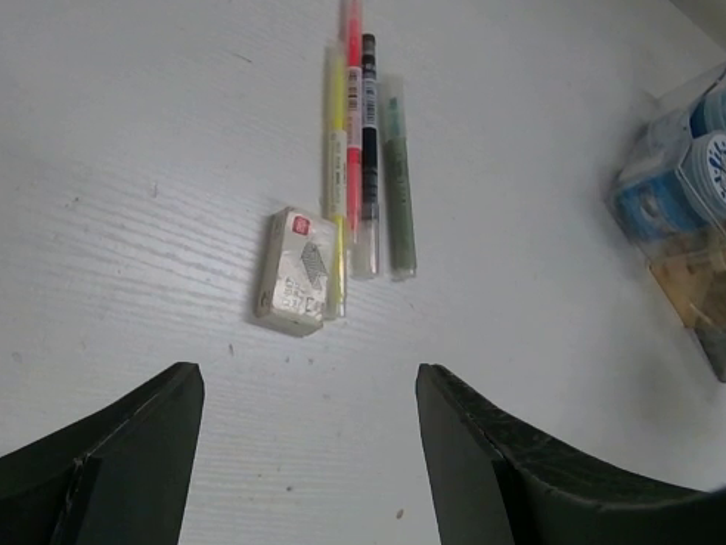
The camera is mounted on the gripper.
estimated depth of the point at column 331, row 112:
322 mm
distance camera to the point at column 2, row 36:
231 mm
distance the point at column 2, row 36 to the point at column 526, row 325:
328 mm
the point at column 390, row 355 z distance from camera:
319 mm
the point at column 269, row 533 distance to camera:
260 mm
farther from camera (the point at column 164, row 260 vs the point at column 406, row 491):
The point at column 406, row 491
